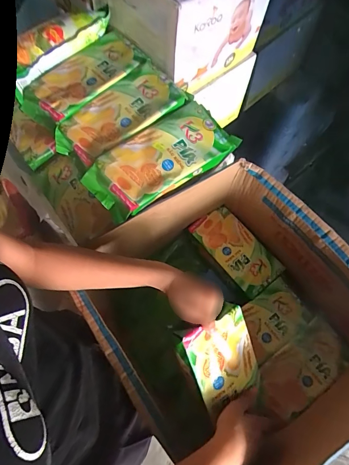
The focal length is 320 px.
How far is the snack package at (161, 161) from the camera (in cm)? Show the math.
Edge pixels: (97, 199), (218, 124)
Real span ≈ 24.1 cm
Apparent span = √((218 − 97)² + (199 − 124)²) = 142 px
Distance from the camera = focal length × real span / apparent span = 320 × 24.1 / 142 = 54.3 cm
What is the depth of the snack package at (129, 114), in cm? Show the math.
Edge pixels: (59, 153), (170, 79)
Real span ≈ 23.2 cm
Apparent span = √((170 − 59)² + (153 − 79)²) = 133 px
Distance from the camera = focal length × real span / apparent span = 320 × 23.2 / 133 = 55.8 cm
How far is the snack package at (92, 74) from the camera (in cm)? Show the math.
Edge pixels: (29, 116), (129, 41)
Real span ≈ 23.0 cm
Apparent span = √((129 − 29)² + (116 − 41)²) = 125 px
Distance from the camera = focal length × real span / apparent span = 320 × 23.0 / 125 = 58.9 cm
